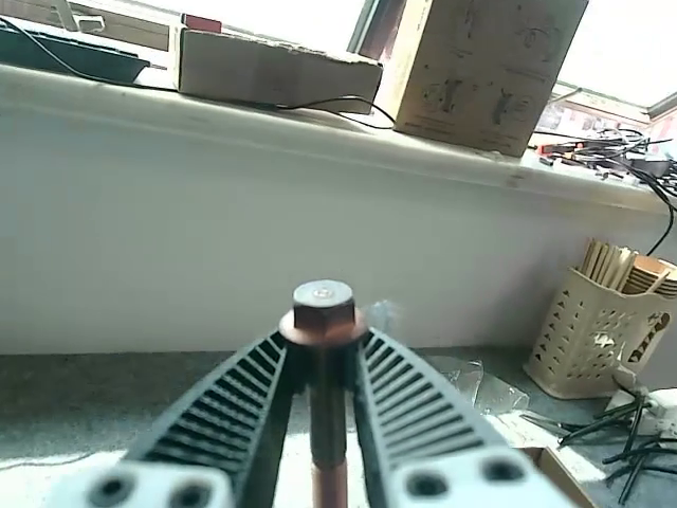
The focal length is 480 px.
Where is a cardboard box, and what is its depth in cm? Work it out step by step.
Pixel: (473, 66)
Endpoints: (393, 46), (555, 79)
Size in the image = √((555 − 393)² + (79 − 46)²) = 165 px
True size ≈ 18.6 cm
Distance from the camera = focal length × true size / size in the image = 480 × 18.6 / 165 = 54.1 cm
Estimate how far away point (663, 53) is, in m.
1.037
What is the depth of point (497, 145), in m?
0.552
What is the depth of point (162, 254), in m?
0.464
